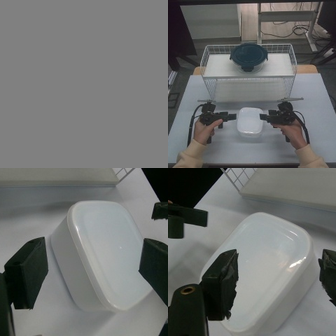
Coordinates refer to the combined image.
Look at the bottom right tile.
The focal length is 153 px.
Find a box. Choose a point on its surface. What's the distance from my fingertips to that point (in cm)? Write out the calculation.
Where the fingertips would meet: pixel (278, 260), depth ≈ 11.2 cm
Box: pixel (264, 273), depth ≈ 15.1 cm
Ahead = object depth − fingertip depth = 15.1 − 11.2 = 3.9 cm
Right of the fingertips ≈ -1.0 cm
Down from the fingertips ≈ 1.5 cm
Distance = √(ahead² + right² + down²) = √(3.9² + (-1.0)² + 1.5²) = 4.3 cm
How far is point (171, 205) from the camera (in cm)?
21.8
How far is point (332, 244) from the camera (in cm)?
20.1
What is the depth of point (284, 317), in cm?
18.2
